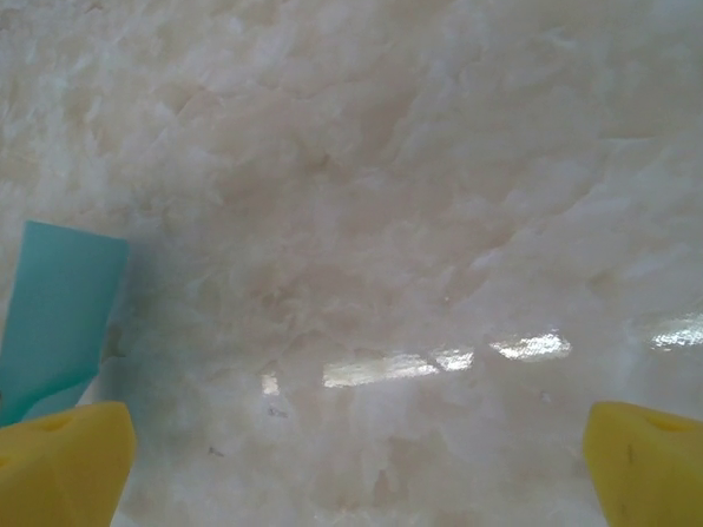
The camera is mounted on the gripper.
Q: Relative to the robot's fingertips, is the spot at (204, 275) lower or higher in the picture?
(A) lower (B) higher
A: B
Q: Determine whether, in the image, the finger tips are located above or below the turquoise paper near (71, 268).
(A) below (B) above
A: A
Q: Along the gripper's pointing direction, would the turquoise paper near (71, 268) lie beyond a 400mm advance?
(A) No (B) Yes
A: A
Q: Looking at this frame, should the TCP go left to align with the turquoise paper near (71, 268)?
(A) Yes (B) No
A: A
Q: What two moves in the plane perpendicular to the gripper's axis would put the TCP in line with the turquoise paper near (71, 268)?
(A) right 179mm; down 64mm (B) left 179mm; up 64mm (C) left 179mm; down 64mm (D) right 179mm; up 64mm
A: C
